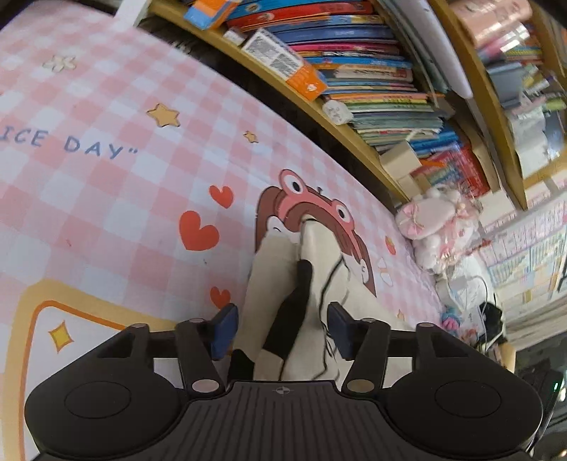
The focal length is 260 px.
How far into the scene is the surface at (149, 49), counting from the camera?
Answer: I'd estimate 23.5 centimetres.
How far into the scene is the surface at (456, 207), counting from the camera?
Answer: I'd estimate 47.8 centimetres.
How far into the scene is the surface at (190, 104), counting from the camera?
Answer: I'd estimate 24.5 centimetres.
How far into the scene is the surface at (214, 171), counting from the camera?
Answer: I'd estimate 22.8 centimetres.
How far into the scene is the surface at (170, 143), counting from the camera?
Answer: I'd estimate 20.5 centimetres.
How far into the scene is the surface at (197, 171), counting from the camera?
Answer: I'd estimate 21.5 centimetres.
